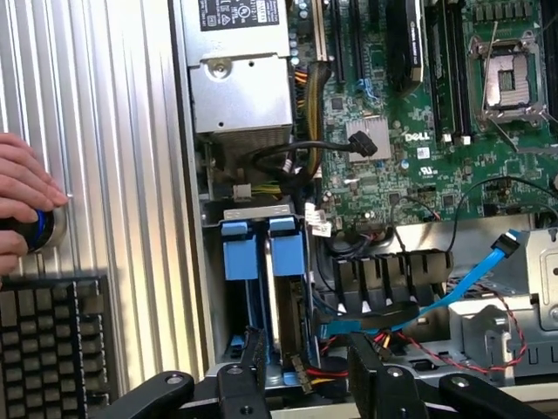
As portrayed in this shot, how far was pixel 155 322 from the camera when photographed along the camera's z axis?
39.4 cm

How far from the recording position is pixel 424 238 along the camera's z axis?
387 mm

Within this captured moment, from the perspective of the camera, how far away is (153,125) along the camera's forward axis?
390 millimetres

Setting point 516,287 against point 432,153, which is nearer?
point 516,287

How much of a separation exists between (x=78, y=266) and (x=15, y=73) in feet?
0.76

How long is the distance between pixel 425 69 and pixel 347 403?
13.12 inches

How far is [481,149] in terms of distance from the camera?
369 millimetres

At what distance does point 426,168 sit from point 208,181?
24.6 cm

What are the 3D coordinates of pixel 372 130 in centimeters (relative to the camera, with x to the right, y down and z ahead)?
(9.8, -8.6, 35.6)

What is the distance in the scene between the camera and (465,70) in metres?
0.36

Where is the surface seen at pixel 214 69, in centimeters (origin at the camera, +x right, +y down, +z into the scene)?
(-4.1, -9.3, 22.1)

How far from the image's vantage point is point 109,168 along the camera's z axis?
390 millimetres

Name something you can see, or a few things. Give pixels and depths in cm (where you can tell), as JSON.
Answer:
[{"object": "ribbed table", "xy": [113, 175], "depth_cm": 39.0}, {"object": "blue cable", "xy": [471, 275]}, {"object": "keyboard", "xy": [52, 340], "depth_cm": 35.4}, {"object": "disk", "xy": [281, 288], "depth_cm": 23.7}]

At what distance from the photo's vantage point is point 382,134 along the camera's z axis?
355 millimetres

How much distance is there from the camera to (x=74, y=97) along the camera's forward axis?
389mm

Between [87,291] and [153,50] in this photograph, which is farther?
[153,50]

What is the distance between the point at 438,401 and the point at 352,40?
0.36 m
